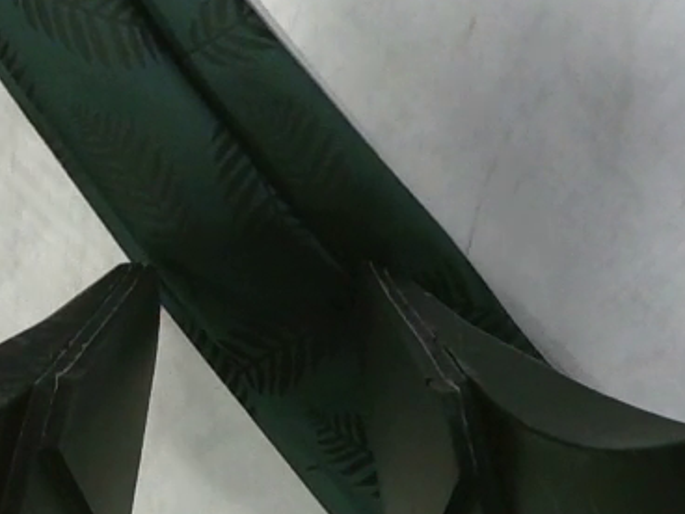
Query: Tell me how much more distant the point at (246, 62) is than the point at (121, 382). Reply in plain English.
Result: Compared with the point at (121, 382), the point at (246, 62) is farther from the lens by 20 mm.
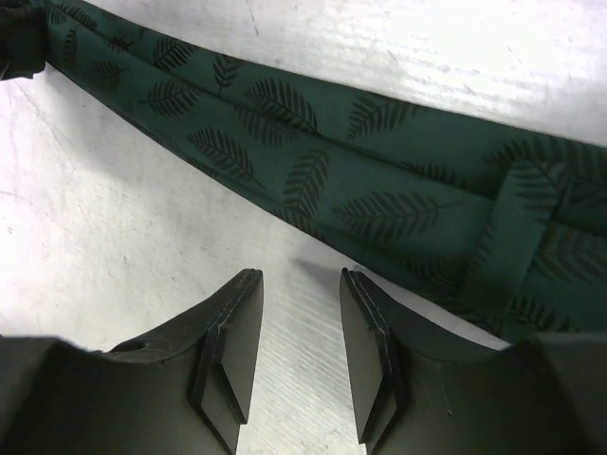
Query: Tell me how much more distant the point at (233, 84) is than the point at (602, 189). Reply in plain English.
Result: Compared with the point at (602, 189), the point at (233, 84) is farther from the lens by 59 mm.
